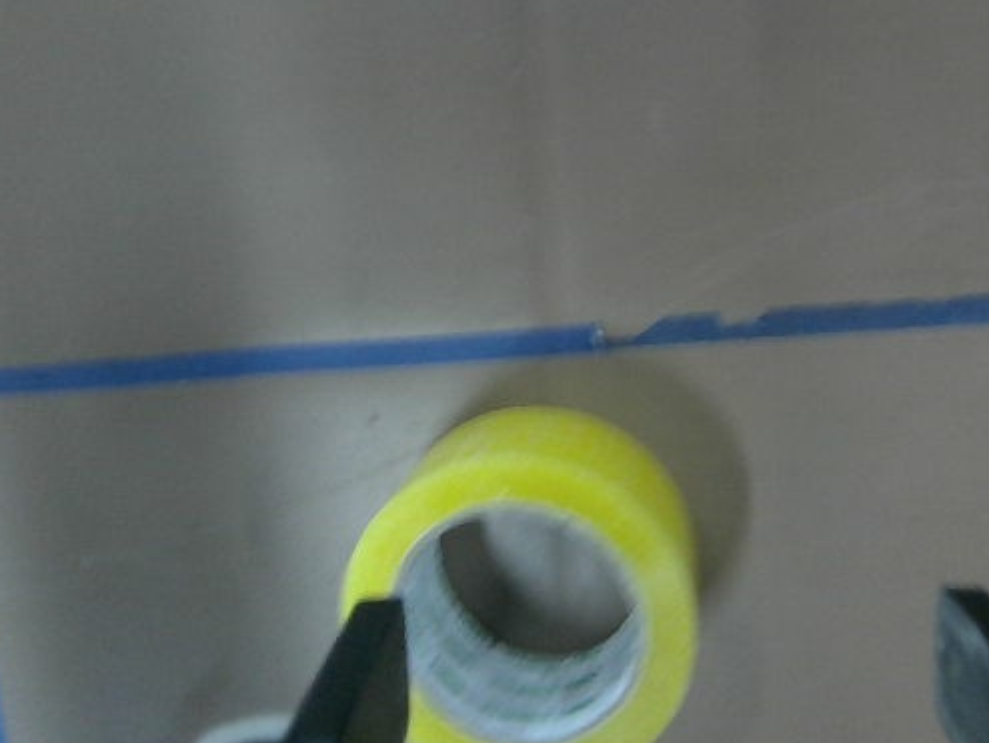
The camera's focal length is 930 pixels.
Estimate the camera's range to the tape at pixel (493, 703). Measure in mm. 306
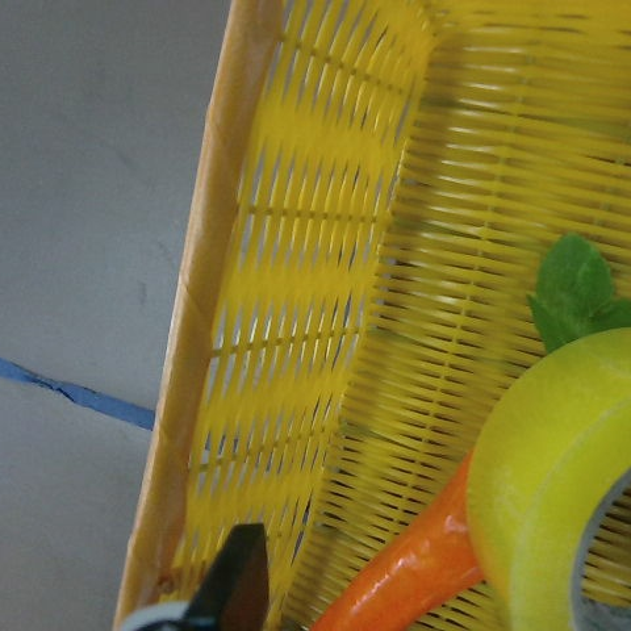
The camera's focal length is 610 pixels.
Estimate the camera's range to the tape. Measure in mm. 137
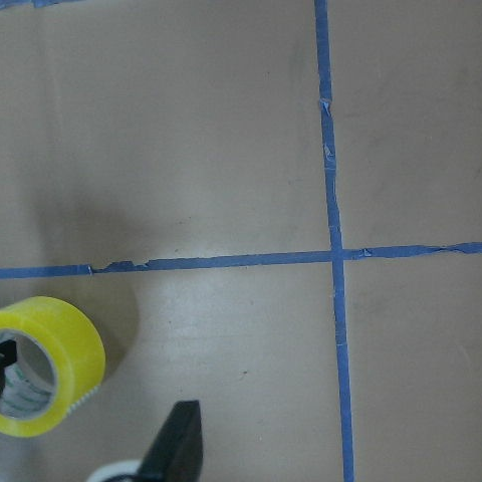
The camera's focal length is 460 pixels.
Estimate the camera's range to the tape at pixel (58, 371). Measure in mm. 375
